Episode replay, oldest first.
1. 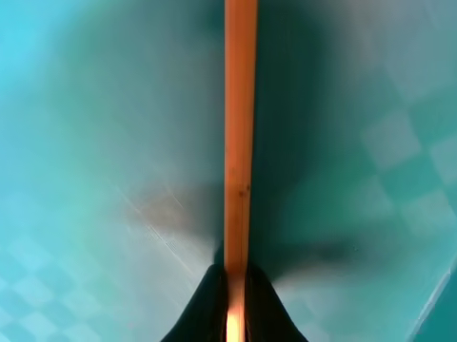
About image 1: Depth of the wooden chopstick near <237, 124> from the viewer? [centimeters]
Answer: ~7.6 cm
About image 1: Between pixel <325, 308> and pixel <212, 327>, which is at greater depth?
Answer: pixel <325, 308>
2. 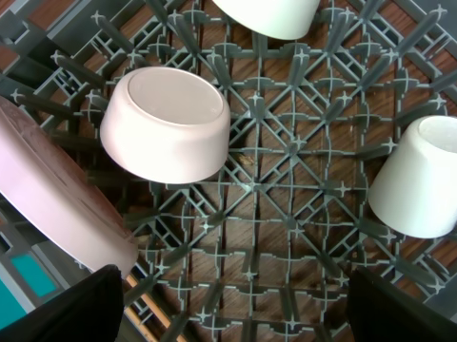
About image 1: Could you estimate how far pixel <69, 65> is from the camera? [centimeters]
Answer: ~7.9 cm
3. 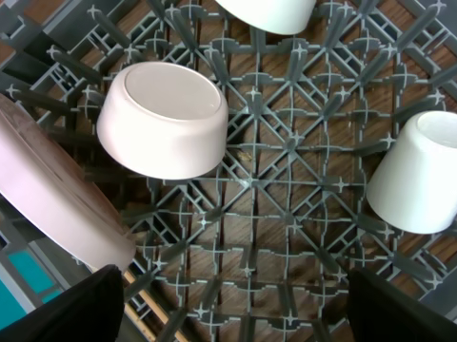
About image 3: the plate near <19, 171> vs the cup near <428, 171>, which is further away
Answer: the cup
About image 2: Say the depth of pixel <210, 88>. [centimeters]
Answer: ~28.1 cm
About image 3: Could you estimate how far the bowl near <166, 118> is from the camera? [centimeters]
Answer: ~23.2 cm
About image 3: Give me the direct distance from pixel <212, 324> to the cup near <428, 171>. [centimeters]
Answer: ~24.6 cm
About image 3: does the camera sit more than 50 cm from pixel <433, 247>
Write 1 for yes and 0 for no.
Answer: 0
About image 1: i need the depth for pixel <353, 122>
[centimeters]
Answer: ~7.6 cm
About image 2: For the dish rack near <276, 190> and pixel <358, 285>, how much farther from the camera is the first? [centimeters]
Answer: ~25.0 cm
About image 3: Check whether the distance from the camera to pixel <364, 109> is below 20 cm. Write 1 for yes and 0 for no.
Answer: 0
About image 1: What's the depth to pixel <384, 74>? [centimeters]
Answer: ~7.1 cm
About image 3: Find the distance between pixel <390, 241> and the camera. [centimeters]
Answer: ~31.8 cm
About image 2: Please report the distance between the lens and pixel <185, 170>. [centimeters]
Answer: ~25.2 cm
